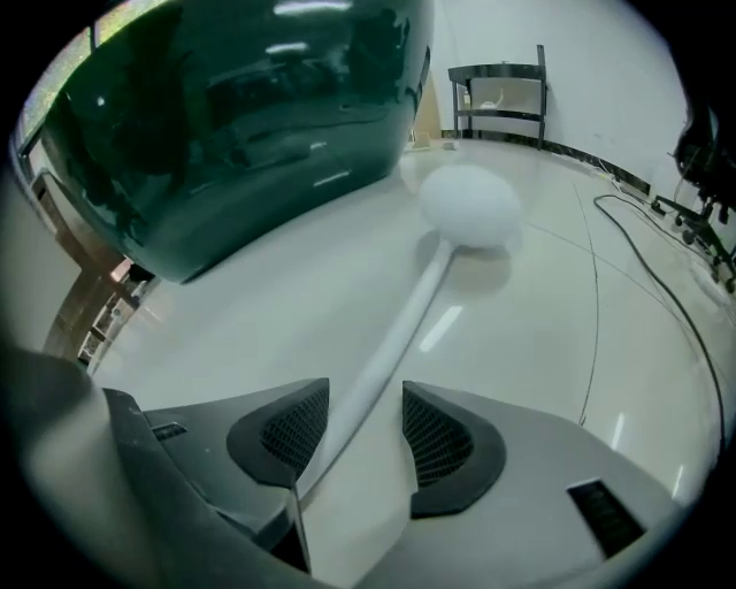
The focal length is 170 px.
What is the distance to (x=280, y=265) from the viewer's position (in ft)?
1.350

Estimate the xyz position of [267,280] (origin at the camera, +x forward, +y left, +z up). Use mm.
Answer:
(387, 236, 27)

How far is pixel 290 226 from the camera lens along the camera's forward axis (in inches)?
20.87

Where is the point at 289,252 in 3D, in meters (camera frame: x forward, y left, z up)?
(0.437, 0.202, 0.104)

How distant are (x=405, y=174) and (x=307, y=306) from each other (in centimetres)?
74.2

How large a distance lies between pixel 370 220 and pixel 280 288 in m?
0.304

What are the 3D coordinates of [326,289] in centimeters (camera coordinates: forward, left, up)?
(34.1, 7.8, 0.4)

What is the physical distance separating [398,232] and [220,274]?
53.5 centimetres

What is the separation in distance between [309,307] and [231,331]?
186mm

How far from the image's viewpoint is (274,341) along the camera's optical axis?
0.287 meters

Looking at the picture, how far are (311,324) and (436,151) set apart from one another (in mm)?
1398

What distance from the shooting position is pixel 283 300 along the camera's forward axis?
1.112 ft

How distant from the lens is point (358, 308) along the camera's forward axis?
0.998 feet

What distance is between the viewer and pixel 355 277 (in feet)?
1.141

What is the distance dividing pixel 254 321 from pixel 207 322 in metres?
0.160

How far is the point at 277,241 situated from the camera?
19.18 inches

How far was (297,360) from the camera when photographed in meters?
0.262

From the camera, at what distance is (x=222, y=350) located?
0.287 m
